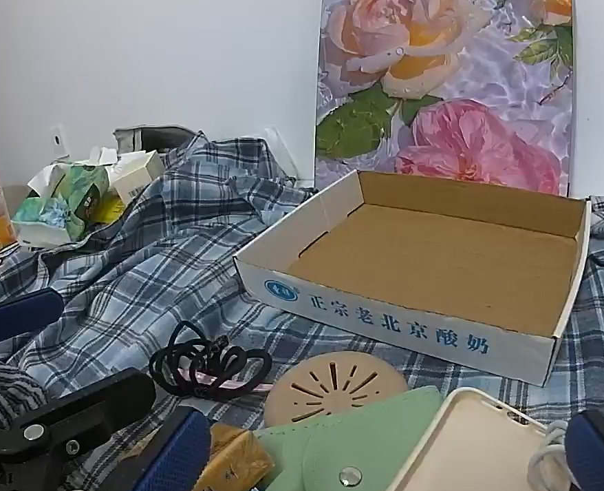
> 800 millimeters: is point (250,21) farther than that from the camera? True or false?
False
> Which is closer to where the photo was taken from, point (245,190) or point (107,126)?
Point (245,190)
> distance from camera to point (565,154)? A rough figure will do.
342 millimeters
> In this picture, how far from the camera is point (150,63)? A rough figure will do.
707 millimeters
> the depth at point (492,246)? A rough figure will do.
331 millimeters
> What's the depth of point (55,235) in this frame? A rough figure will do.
488 millimeters
